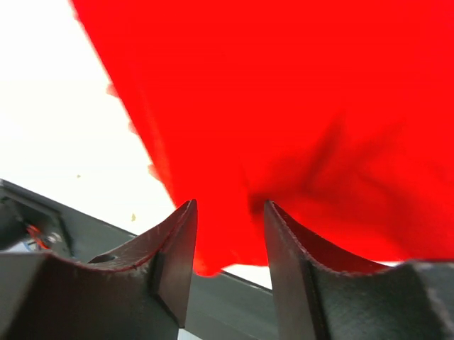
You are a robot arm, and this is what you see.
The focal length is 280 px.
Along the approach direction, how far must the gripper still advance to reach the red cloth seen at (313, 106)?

About 28 mm

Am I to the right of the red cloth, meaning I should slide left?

No

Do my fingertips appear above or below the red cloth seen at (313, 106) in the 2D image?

Below

